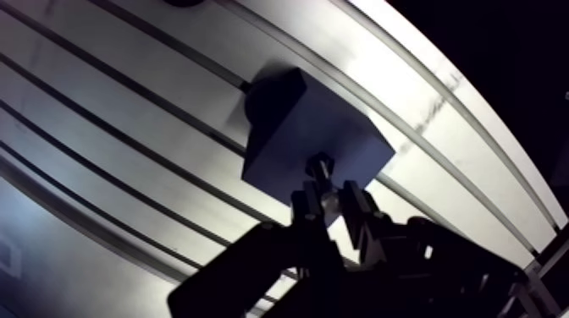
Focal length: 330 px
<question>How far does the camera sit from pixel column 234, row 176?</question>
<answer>29.3 centimetres</answer>
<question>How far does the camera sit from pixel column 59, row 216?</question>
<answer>30.6 centimetres</answer>
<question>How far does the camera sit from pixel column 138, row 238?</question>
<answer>33.2 centimetres</answer>
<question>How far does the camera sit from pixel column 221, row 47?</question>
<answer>24.1 centimetres</answer>
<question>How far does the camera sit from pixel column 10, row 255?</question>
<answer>34.1 centimetres</answer>
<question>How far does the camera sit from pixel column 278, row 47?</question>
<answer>24.1 centimetres</answer>
